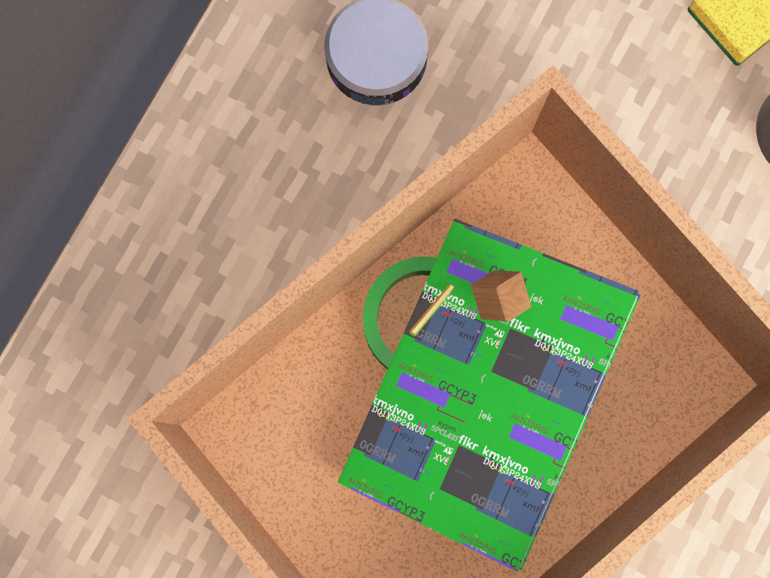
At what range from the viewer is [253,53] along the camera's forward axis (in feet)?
3.198

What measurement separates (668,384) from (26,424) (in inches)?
20.43

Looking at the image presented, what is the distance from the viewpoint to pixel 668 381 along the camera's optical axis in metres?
0.932

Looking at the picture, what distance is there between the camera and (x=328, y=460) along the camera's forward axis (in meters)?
0.923

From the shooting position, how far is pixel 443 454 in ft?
2.847

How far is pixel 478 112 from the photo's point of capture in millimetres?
967

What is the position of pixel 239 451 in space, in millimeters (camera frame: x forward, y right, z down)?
(924, -117, 130)

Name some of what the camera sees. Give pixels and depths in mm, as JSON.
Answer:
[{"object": "can", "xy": [376, 50], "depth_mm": 939}]

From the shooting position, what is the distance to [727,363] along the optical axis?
3.064 ft

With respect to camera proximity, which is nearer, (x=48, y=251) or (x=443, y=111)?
(x=443, y=111)

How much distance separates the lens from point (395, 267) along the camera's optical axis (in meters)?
0.921

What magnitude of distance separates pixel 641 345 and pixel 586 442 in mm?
91

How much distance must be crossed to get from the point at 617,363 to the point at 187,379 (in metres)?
0.349

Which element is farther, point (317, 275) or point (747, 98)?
point (747, 98)

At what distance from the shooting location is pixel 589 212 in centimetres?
95.2

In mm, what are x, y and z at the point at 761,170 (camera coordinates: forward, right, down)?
(960, 313, -99)

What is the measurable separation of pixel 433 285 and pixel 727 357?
0.250 m

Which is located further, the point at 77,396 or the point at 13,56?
the point at 77,396
